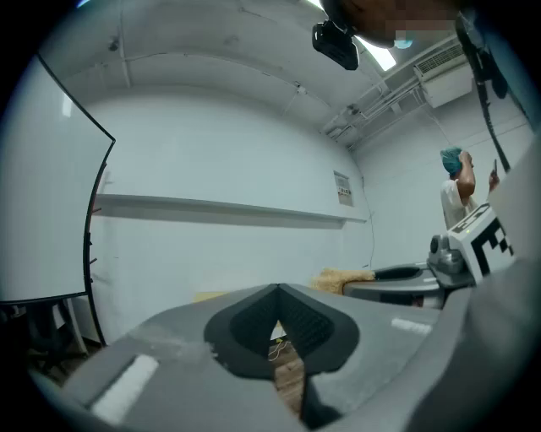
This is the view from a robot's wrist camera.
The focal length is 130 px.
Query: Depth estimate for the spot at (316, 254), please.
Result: 1.44 m
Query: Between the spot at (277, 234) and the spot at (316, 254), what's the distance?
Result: 0.57 m
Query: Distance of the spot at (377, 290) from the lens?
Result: 0.10 m
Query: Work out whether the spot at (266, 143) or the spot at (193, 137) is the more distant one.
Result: the spot at (266, 143)
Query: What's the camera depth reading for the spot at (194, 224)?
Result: 0.95 m
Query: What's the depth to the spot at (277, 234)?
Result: 1.27 m
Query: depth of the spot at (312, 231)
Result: 1.49 m
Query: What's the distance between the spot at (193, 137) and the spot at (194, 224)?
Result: 0.80 m
